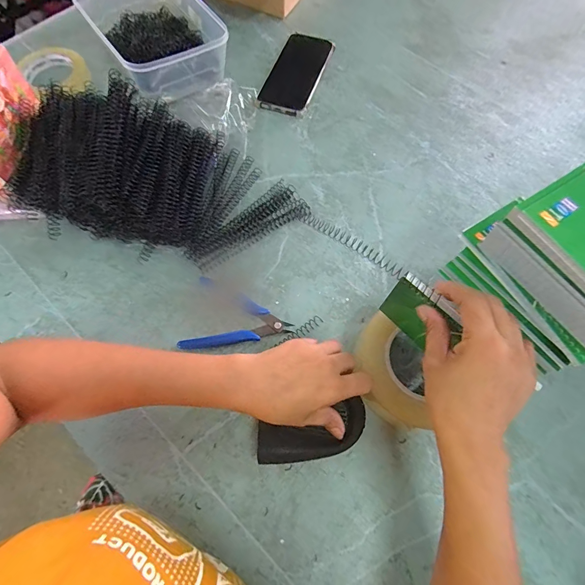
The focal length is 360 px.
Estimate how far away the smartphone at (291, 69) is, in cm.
55.9
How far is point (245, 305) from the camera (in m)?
0.407
